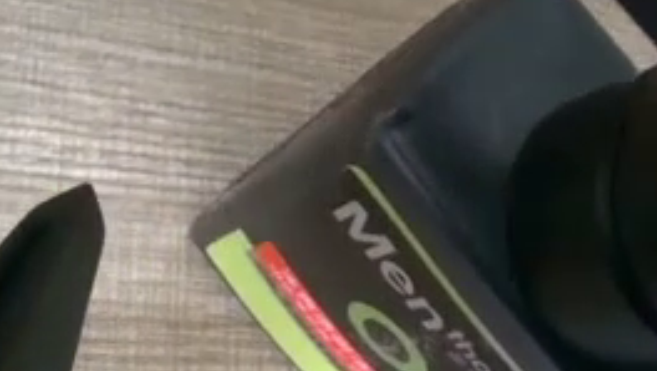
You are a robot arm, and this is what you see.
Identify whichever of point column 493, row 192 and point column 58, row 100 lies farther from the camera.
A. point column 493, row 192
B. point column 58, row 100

B

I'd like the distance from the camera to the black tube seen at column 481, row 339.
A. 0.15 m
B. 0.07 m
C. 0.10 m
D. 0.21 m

C

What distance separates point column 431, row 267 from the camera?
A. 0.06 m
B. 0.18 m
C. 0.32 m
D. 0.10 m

D

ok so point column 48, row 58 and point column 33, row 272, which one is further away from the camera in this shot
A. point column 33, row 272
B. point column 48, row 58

B

